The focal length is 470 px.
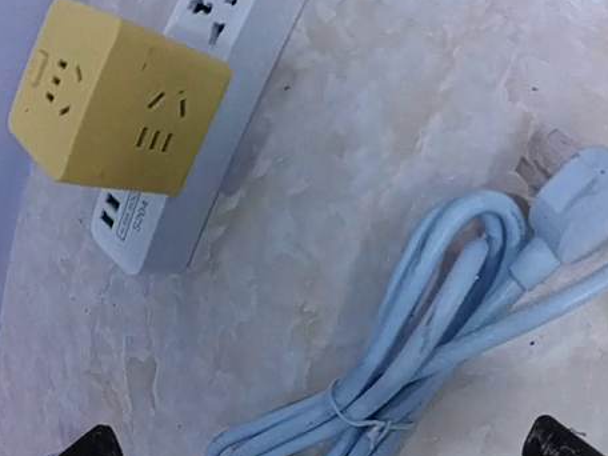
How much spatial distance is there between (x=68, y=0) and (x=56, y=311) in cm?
23.0

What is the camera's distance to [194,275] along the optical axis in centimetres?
23.2

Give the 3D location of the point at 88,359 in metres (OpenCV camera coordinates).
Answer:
(-0.142, 0.087, 0.282)

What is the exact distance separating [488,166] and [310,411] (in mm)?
110

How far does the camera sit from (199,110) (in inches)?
6.92

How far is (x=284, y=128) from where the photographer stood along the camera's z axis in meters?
0.206

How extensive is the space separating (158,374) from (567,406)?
204 mm

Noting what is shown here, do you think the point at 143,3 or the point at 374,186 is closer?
the point at 374,186

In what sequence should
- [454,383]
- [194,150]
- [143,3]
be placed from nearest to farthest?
[454,383], [194,150], [143,3]

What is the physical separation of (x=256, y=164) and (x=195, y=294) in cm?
7.2

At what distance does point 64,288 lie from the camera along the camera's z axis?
0.297 metres

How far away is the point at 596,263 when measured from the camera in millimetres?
139

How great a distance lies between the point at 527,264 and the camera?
13.3 centimetres

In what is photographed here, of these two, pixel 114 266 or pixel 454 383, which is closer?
pixel 454 383

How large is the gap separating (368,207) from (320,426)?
0.086 meters

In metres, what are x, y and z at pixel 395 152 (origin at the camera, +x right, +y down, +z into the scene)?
(0.035, -0.029, 0.179)

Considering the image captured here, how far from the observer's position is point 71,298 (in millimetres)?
292

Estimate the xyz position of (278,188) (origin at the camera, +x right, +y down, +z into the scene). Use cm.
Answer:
(-1.1, -1.7, 20.7)

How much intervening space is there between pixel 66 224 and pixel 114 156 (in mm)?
174

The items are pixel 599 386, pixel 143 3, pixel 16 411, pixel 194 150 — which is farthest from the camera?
pixel 16 411

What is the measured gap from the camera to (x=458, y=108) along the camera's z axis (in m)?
0.166

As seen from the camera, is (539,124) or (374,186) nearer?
(539,124)

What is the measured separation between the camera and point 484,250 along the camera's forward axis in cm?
13.4
